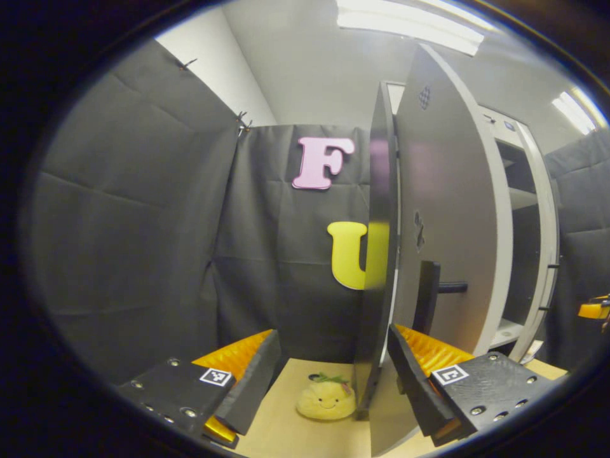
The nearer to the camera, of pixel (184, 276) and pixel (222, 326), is pixel (184, 276).
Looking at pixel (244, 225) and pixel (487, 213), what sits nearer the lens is pixel (487, 213).
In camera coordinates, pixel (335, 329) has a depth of 82 cm.
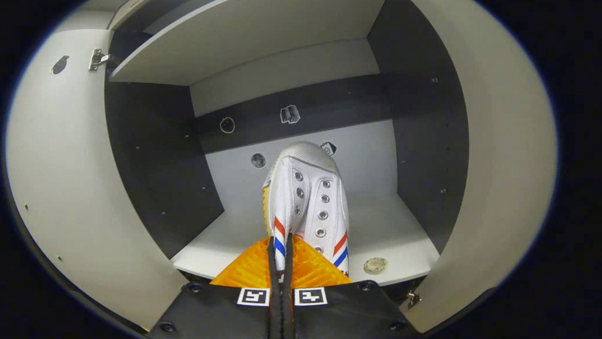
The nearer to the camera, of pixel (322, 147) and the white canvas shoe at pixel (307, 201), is the white canvas shoe at pixel (307, 201).
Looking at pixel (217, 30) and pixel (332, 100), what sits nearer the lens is pixel (217, 30).
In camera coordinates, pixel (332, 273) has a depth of 9 cm.
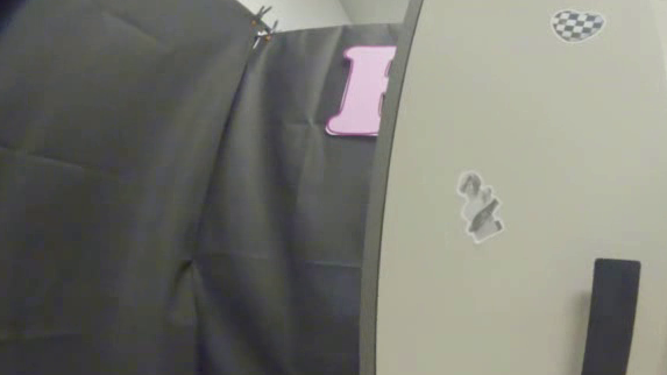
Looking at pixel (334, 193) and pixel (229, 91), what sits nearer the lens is pixel (334, 193).
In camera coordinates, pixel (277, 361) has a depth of 91 cm.
